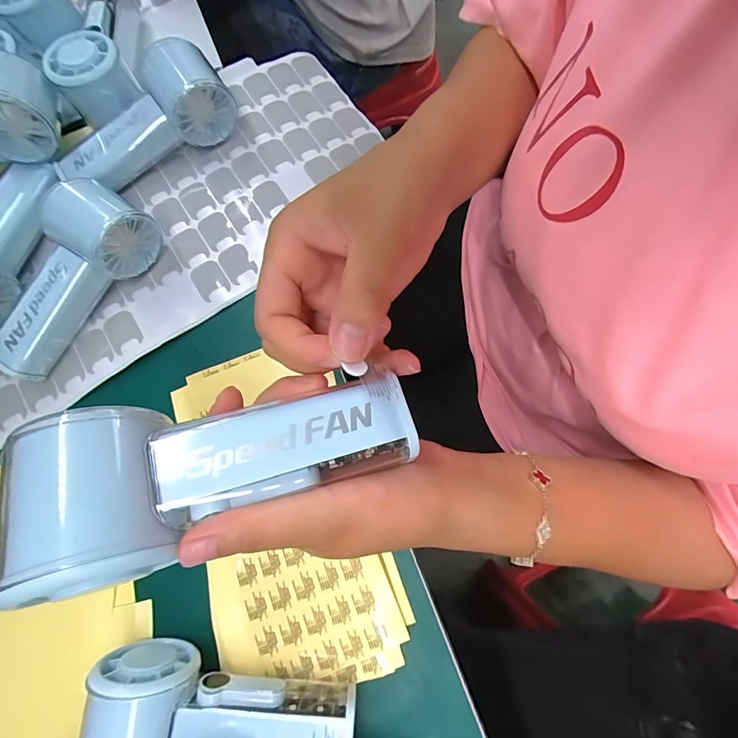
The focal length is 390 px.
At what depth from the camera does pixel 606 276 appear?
0.198 m

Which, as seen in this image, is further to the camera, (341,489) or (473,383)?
(473,383)

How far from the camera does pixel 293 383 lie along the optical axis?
0.177 m

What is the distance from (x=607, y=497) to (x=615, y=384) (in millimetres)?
62

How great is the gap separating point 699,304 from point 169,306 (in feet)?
1.133

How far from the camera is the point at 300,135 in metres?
0.357

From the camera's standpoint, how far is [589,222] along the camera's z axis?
0.196 m

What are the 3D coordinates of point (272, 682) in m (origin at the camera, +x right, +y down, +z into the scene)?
(-0.058, 0.190, 0.238)

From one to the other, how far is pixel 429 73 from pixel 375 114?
11.9 cm

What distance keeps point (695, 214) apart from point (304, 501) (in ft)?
0.669

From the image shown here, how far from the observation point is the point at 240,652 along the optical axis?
0.255 metres

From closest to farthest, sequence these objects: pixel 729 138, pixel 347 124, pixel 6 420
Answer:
pixel 729 138
pixel 6 420
pixel 347 124

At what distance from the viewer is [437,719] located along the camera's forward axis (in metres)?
0.246

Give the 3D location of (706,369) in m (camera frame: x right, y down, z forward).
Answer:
(0.157, 0.000, 0.177)

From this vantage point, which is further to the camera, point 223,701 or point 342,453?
point 223,701

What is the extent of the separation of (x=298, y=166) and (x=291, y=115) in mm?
57

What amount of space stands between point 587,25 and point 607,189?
7.7 centimetres

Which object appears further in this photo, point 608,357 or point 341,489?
point 608,357

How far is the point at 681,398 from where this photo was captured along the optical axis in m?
0.187

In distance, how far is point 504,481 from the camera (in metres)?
0.188

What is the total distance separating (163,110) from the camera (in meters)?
0.320

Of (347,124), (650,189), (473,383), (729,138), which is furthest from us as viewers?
(473,383)

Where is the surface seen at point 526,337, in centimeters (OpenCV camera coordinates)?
(14.1, -2.8, 34.7)
